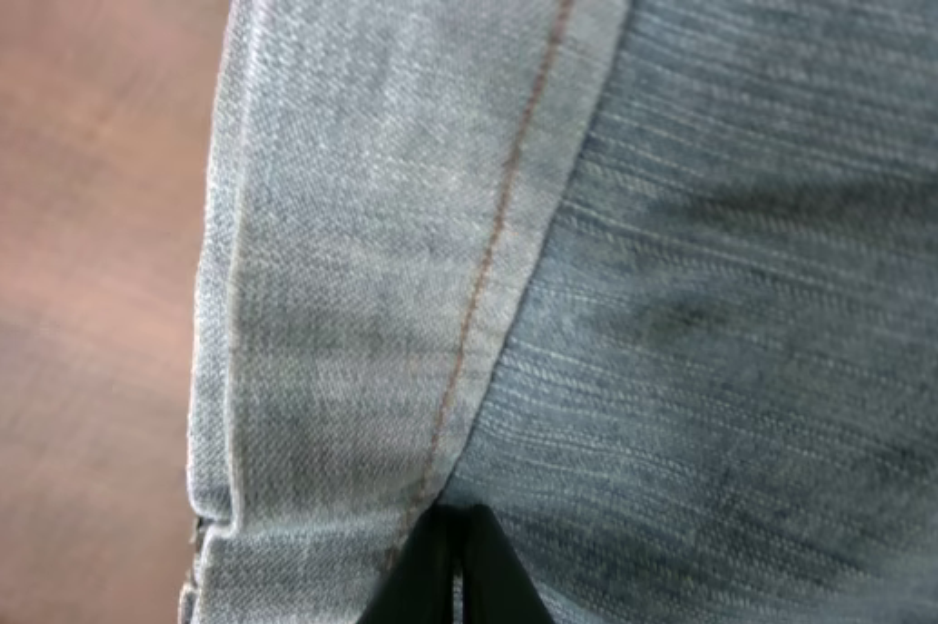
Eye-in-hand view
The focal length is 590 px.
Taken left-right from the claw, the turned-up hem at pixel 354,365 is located 1.4 centimetres left.
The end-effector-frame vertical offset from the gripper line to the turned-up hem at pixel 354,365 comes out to 3.2 centimetres up.
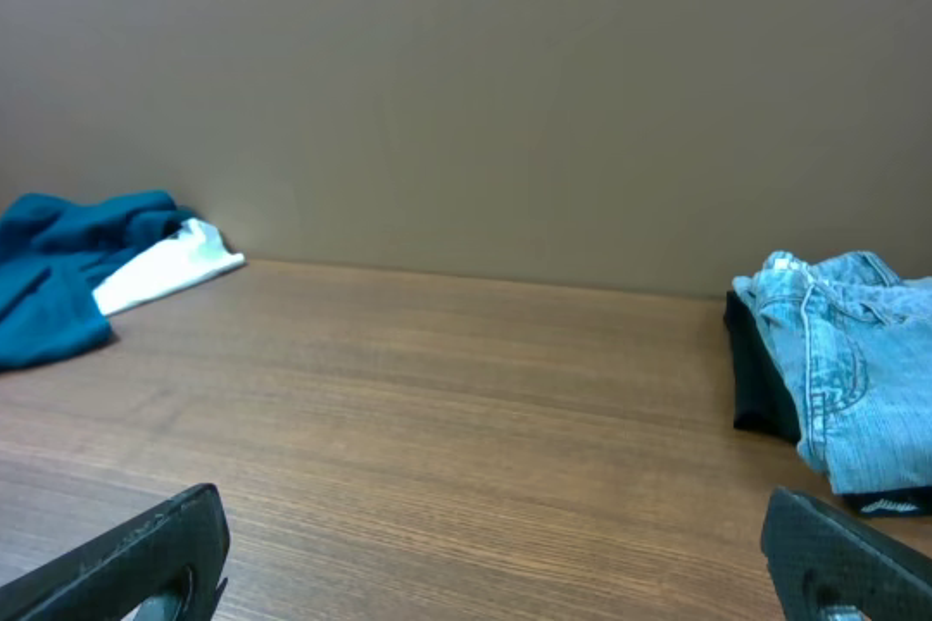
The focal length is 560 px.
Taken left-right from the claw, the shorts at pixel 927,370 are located 26.1 centimetres right.
